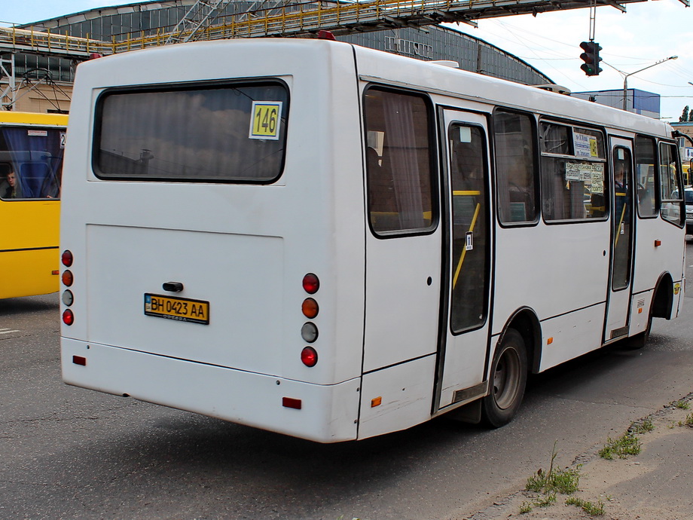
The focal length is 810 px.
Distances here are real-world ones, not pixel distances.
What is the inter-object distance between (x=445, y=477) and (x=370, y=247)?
175 centimetres

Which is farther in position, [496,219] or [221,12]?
[221,12]

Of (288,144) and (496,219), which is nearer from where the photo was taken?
(288,144)

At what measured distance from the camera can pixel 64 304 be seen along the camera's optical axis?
18.8ft

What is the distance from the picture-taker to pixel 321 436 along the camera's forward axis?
4602mm

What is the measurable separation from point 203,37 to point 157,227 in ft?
124

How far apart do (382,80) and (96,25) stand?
2248 inches

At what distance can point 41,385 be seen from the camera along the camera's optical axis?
768 cm

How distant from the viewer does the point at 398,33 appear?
53206 millimetres

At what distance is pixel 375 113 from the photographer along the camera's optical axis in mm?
4894

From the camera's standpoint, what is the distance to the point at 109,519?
460 cm

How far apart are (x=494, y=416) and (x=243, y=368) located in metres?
2.47

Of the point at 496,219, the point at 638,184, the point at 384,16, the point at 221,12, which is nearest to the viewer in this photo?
the point at 496,219

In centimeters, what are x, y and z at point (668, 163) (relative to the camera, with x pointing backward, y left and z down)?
(-1007, -399, -119)

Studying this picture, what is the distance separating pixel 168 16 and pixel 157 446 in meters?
54.8

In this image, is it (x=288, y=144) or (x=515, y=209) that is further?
(x=515, y=209)

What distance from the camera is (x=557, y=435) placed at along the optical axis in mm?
6482

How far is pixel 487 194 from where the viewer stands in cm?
604

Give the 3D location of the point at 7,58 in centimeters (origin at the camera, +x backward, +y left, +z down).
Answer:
(-4038, 1675, -997)

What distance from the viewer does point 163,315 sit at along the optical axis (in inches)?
206

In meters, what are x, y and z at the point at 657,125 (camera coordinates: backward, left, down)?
(-9.73, -3.72, -1.61)

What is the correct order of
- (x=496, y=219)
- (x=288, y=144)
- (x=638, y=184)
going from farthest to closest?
1. (x=638, y=184)
2. (x=496, y=219)
3. (x=288, y=144)

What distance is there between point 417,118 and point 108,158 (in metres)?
2.12
